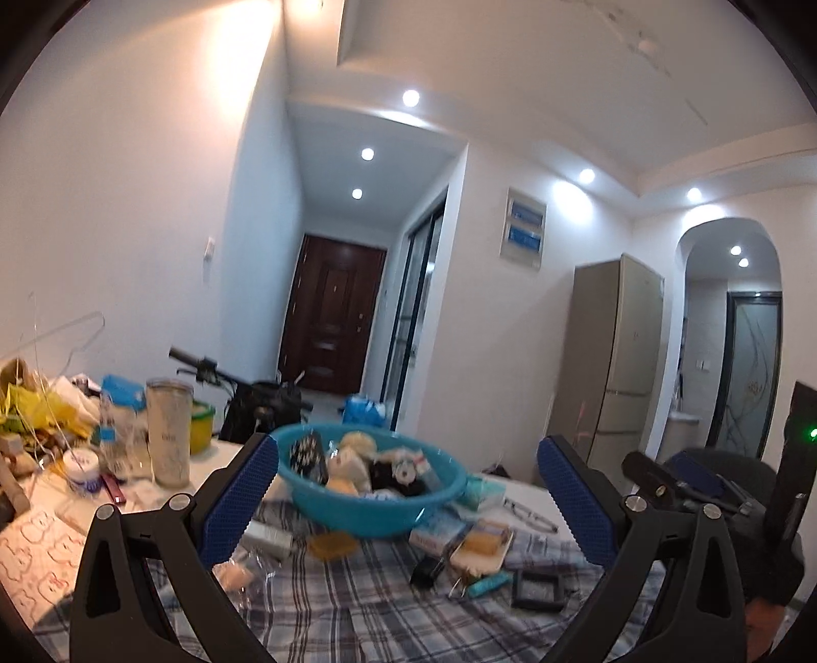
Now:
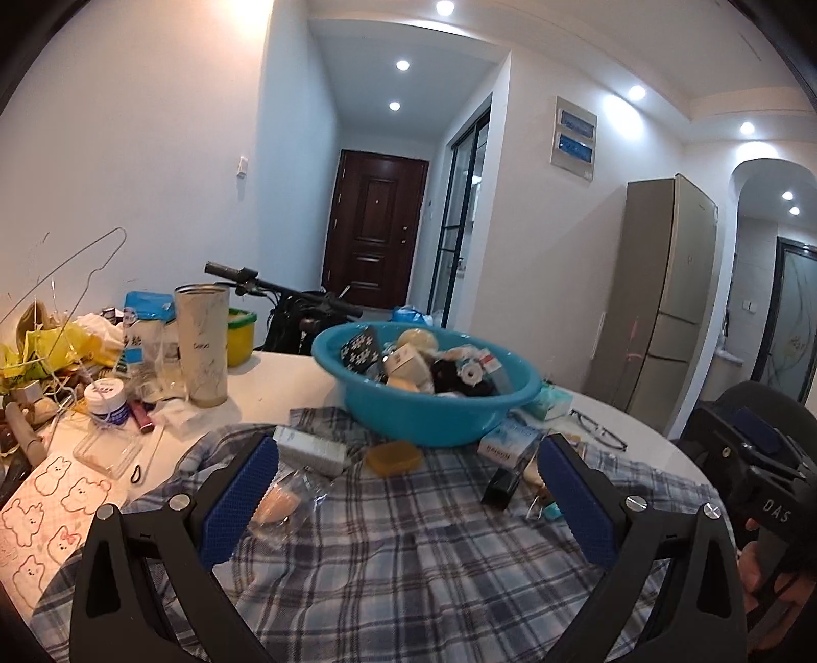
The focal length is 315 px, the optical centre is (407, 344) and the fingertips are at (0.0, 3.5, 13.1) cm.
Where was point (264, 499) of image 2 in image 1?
[225, 573]
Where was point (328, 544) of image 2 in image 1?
[277, 611]
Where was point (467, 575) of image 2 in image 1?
[395, 639]
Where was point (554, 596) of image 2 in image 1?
[474, 657]
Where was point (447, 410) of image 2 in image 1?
[381, 507]
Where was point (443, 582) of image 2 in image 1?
[373, 644]
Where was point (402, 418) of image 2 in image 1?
[341, 513]
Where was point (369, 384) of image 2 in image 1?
[311, 485]
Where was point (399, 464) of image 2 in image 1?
[338, 550]
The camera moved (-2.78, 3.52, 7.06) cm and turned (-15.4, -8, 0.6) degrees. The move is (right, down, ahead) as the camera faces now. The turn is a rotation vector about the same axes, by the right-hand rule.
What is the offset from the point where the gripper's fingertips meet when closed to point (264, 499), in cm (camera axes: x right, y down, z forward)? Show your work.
In image 1: (225, 573)
Lens distortion: too large to triangulate
Depth by eye ≈ 22.3 cm
Right of the camera ≈ -12.1 cm
Down from the camera ≈ 13.2 cm
Offset = (right, down, depth) - fingertips = (-12.1, 13.2, 22.3) - (0.0, 3.5, 13.1) = (-12.1, 9.7, 9.2) cm
Would the fingertips close on that exact spot? no
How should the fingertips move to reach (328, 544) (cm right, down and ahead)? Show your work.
In image 1: (277, 611)
Lens distortion: too large to triangulate
Depth by eye ≈ 22.8 cm
Right of the camera ≈ -7.0 cm
Down from the camera ≈ 17.5 cm
Offset = (right, down, depth) - fingertips = (-7.0, 17.5, 22.8) - (0.0, 3.5, 13.1) = (-7.0, 14.0, 9.7) cm
Would the fingertips close on that exact spot? no
